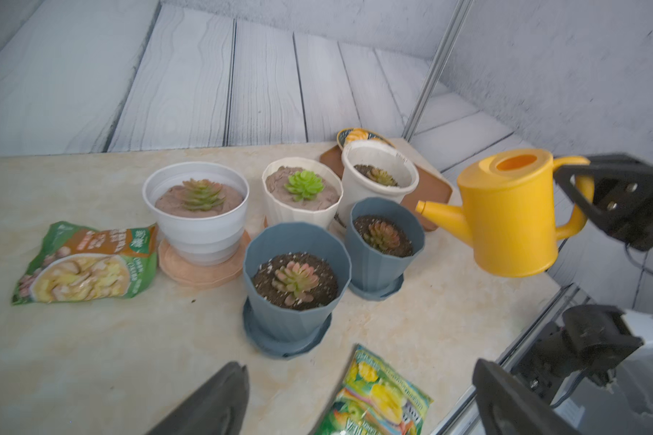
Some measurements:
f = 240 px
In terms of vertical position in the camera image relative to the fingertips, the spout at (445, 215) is further up.
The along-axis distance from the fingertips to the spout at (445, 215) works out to 22.2 centimetres.
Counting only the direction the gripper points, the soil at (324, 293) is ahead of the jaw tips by 20.8 centimetres.
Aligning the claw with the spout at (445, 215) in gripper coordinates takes 11.7 centimetres to the right and 3.6 centimetres down.
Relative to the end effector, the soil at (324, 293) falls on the left.
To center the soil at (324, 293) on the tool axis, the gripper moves 4.1 centimetres to the left and 14.4 centimetres down.
